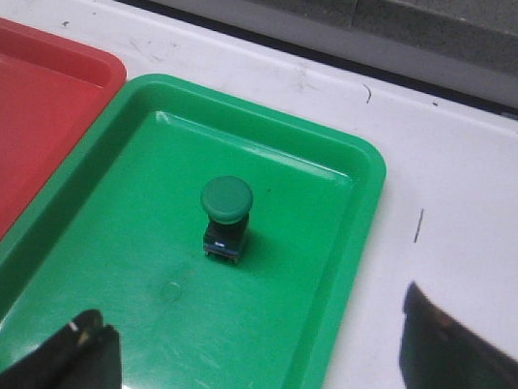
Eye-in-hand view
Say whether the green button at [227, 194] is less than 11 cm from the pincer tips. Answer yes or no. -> no
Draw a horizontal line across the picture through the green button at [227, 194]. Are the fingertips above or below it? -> below
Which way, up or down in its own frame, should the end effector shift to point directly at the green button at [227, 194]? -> down
